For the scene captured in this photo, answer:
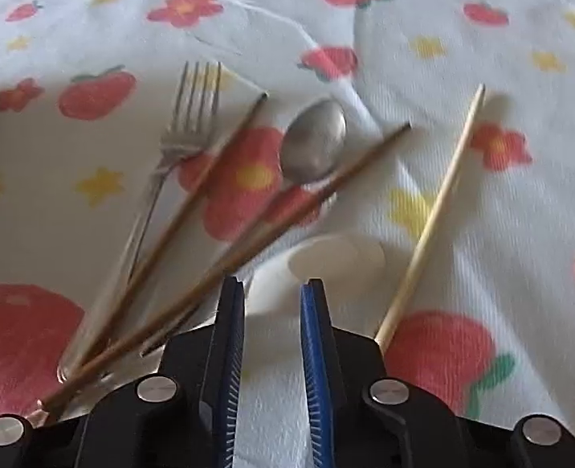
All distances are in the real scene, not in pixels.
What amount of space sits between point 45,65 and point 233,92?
0.481 ft

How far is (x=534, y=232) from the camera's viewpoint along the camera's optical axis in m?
0.200

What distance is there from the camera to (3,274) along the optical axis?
19.9 cm

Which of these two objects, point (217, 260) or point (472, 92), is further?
point (472, 92)

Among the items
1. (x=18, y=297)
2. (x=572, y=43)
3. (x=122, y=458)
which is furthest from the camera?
(x=572, y=43)

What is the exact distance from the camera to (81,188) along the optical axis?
22.8 cm

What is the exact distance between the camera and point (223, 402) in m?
0.086

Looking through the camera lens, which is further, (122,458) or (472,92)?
(472,92)

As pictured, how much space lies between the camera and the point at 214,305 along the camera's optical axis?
187 mm

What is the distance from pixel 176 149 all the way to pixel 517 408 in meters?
0.192

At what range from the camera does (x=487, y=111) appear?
0.813 ft

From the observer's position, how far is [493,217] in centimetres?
20.6

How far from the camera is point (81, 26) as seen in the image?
0.330 m

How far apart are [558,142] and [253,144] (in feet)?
0.529

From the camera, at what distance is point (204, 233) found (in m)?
0.209

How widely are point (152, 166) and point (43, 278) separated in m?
0.077

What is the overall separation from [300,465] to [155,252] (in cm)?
10.5

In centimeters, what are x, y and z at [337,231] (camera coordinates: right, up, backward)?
(2.1, 0.1, -20.7)

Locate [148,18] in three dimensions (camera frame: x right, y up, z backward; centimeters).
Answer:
(-10.3, 15.6, -32.8)

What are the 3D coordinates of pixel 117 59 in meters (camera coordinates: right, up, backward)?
(-0.111, 0.112, -0.295)

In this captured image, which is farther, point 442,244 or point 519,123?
point 519,123

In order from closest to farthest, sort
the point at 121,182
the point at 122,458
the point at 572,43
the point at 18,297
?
the point at 122,458, the point at 18,297, the point at 121,182, the point at 572,43

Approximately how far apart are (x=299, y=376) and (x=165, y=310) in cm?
5.8
